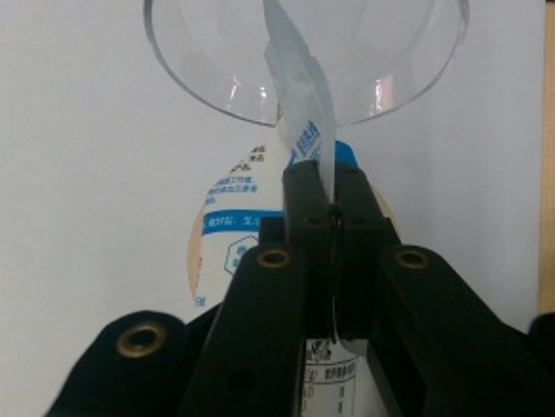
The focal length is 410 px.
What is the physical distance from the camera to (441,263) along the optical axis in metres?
0.077

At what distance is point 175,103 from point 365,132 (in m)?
0.120

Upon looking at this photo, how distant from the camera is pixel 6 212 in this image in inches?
9.99

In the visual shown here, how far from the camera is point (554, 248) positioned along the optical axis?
255 mm

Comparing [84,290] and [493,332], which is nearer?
[493,332]

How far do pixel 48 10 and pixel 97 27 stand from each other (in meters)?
0.036

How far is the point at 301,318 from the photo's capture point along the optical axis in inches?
2.50

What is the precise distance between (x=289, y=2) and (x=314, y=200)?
0.703 feet

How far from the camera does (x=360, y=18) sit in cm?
26.5

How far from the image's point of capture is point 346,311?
0.291 ft

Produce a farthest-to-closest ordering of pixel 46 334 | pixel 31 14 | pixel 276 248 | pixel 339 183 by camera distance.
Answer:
pixel 31 14, pixel 46 334, pixel 339 183, pixel 276 248

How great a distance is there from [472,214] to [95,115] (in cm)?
24.0

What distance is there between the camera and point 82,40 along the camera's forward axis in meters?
0.268

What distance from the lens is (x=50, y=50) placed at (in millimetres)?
268

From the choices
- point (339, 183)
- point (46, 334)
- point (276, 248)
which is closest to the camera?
point (276, 248)

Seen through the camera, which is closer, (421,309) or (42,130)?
(421,309)

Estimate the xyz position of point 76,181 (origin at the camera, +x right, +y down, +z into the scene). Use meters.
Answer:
(-0.122, -0.016, 0.255)

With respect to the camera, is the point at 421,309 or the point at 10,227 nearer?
the point at 421,309

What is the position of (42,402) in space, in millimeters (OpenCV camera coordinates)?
(-132, 110, 237)

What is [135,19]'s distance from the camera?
0.883 ft

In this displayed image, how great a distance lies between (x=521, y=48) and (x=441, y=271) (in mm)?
255

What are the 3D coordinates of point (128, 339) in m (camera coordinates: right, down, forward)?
(-0.022, 0.019, 0.062)

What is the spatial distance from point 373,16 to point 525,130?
0.399 ft
